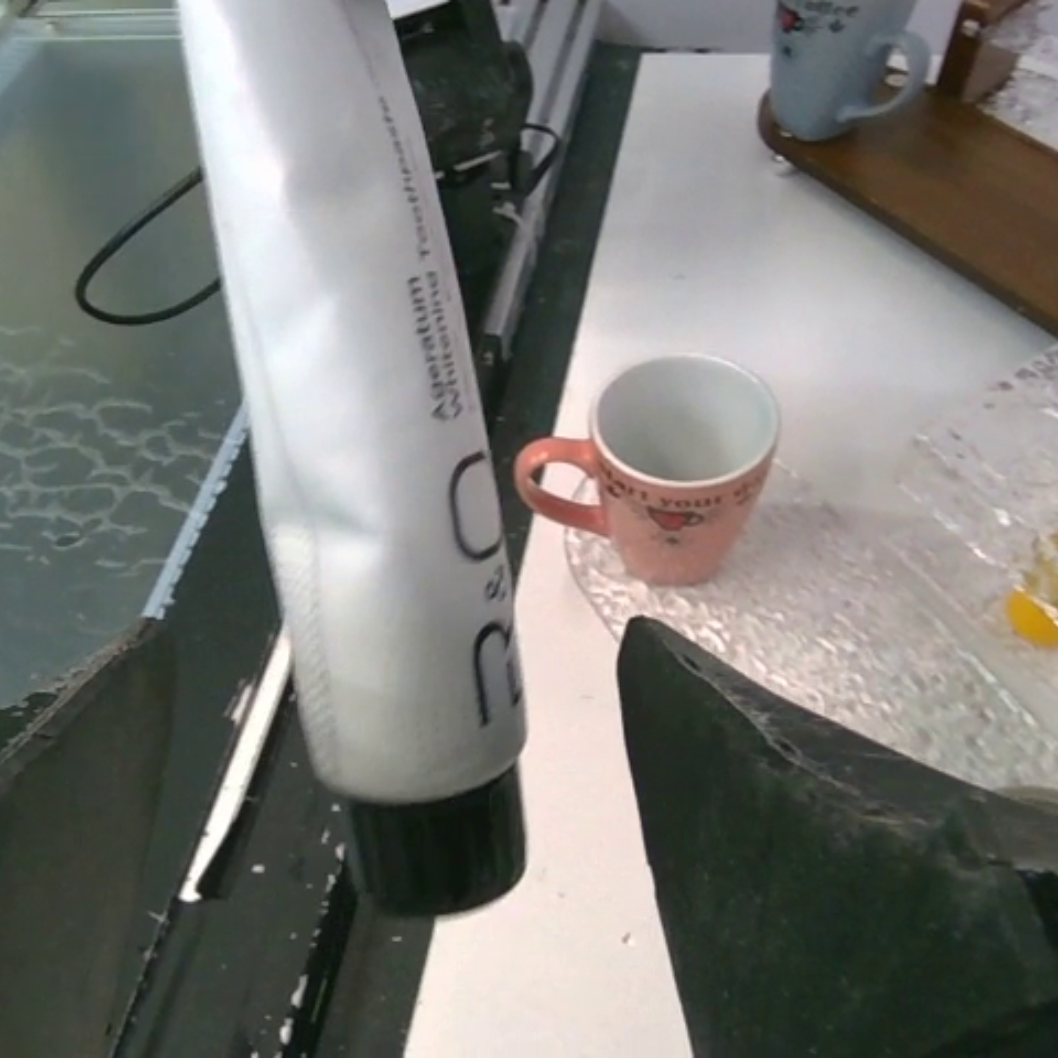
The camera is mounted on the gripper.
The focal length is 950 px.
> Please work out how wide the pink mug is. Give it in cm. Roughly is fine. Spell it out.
seven centimetres
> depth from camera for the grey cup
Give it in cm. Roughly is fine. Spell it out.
forty-eight centimetres
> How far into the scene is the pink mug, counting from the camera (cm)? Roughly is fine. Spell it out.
thirty-nine centimetres
